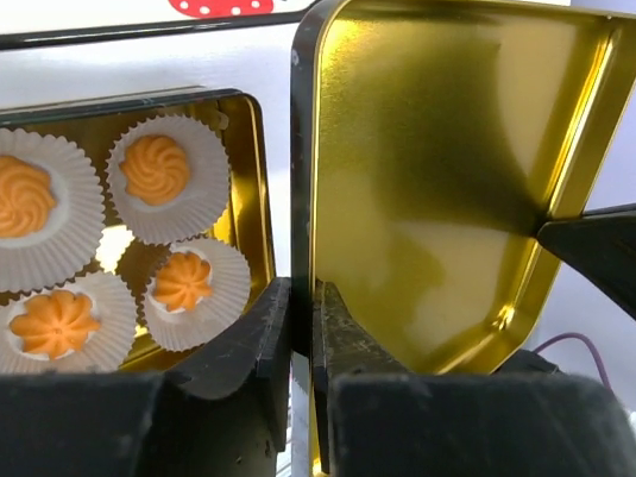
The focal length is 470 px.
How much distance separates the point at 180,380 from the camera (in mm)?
70

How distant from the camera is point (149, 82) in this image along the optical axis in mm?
273

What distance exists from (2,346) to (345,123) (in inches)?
8.77

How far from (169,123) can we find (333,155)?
0.512 ft

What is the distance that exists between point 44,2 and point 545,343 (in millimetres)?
833

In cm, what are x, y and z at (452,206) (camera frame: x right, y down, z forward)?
(5.6, -1.3, 19.4)

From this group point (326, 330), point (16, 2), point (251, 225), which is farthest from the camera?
point (251, 225)

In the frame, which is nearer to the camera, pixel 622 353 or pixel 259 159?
pixel 259 159

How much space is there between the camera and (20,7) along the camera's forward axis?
0.726ft

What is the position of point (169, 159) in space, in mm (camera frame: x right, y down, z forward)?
(-89, -47, 278)

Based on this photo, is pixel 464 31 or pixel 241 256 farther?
pixel 241 256

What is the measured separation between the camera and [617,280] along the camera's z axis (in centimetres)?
21.4

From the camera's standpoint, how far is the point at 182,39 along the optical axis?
27.8 centimetres

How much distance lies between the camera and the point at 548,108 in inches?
8.07

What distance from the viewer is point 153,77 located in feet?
0.899

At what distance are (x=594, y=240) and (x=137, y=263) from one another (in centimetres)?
24.1

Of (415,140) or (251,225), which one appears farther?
(251,225)

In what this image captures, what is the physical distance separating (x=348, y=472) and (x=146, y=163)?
267 millimetres

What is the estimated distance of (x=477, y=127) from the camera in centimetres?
18.2

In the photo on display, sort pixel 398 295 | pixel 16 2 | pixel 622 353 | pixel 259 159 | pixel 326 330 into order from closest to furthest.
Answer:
pixel 326 330 → pixel 398 295 → pixel 16 2 → pixel 259 159 → pixel 622 353

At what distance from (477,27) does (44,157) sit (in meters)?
0.212

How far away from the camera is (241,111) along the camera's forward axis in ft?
0.883

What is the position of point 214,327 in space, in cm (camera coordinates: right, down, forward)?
(-7.2, 6.2, 32.3)
